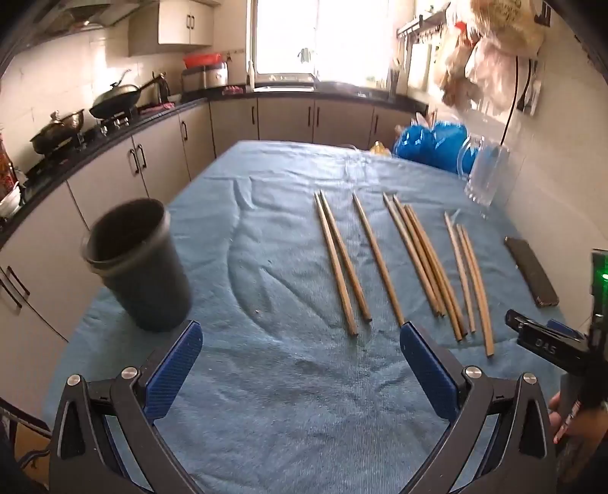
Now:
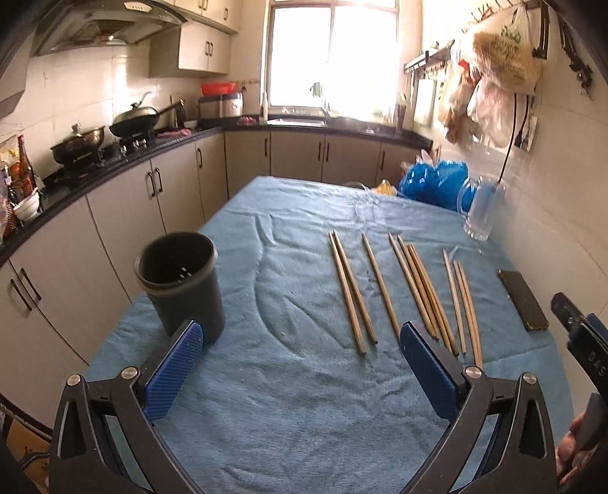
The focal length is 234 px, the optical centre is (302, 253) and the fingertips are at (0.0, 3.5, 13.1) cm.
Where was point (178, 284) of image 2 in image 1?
[120, 258]
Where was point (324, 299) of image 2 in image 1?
[308, 268]
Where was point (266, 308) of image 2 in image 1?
[239, 281]
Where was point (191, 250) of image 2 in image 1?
[146, 219]
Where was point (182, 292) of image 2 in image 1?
[126, 267]
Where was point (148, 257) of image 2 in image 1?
[98, 233]
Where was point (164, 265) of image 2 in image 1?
[113, 240]
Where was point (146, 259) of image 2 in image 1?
[96, 235]
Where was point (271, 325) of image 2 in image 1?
[245, 301]
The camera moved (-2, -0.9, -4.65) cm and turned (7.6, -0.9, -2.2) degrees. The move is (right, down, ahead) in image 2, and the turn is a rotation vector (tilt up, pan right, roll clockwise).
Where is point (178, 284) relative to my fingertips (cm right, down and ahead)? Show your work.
Same point in image 1: (120, 258)
Lens distortion: too large to triangulate
Depth by eye ≈ 16.9 cm
Right of the camera ≈ -10.0 cm
Down from the camera ≈ 2.4 cm
From the fingertips = (right, down, depth) − fingertips = (-10.0, 2.4, 16.9) − (0.0, 3.5, 13.1) = (-10.0, -1.1, 3.8) cm
Between the fingers? no
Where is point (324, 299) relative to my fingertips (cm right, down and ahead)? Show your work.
Same point in image 1: (308, 268)
Lens distortion: too large to triangulate
Depth by eye ≈ 30.1 cm
Right of the camera = (x − centre x) × depth ÷ focal length = (324 − 302) × 30.1 ÷ 234 = 2.8 cm
Down from the camera = (y − centre y) × depth ÷ focal length = (299 − 253) × 30.1 ÷ 234 = 5.9 cm
From the fingertips = (right, down, depth) − fingertips = (2.8, 5.9, 30.1) − (0.0, 3.5, 13.1) = (2.8, 2.4, 17.0) cm
Between the fingers? no
